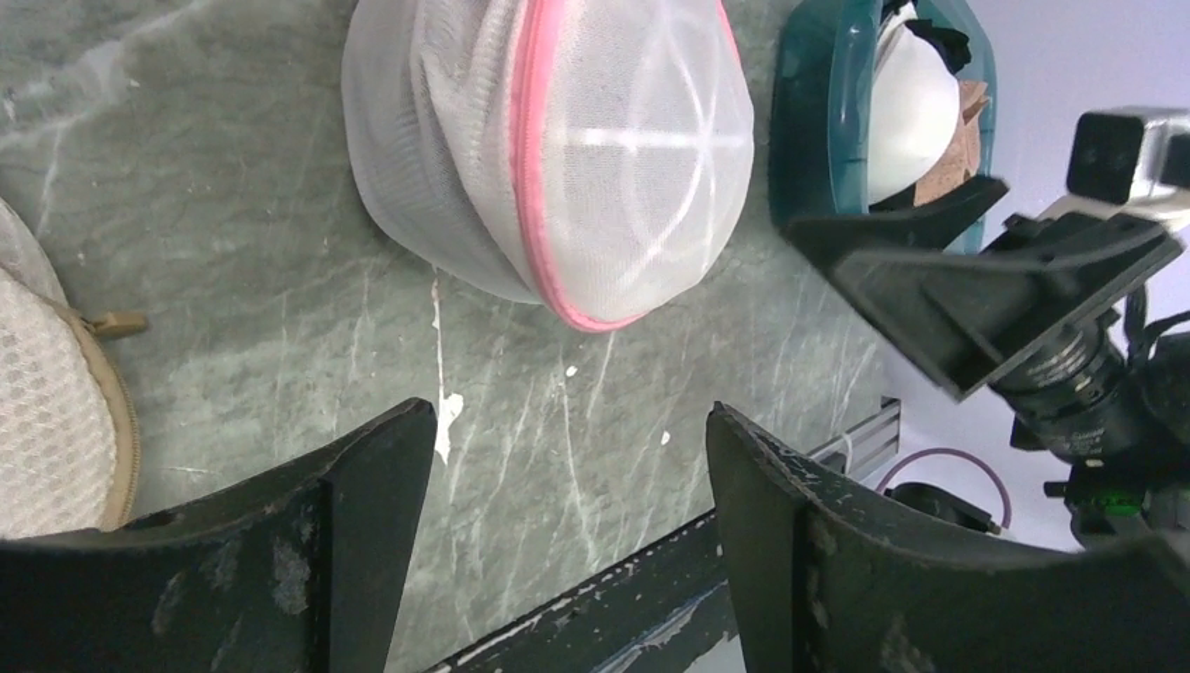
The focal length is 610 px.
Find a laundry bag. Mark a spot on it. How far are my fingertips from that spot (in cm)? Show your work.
Where the fingertips would meet: pixel (568, 411), depth ≈ 14.9 cm
Laundry bag: pixel (547, 112), depth ≈ 16.6 cm
Forward = object depth - fingertip depth = 16.6 - 14.9 = 1.7 cm
Right of the fingertips ≈ -0.6 cm
Down from the fingertips ≈ -8.0 cm
Total distance = sqrt(forward^2 + right^2 + down^2) = sqrt(1.7^2 + (-0.6)^2 + (-8.0)^2) = 8.2 cm
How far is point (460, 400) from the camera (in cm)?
29.3
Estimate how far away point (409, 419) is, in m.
0.128
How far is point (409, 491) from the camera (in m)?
0.129
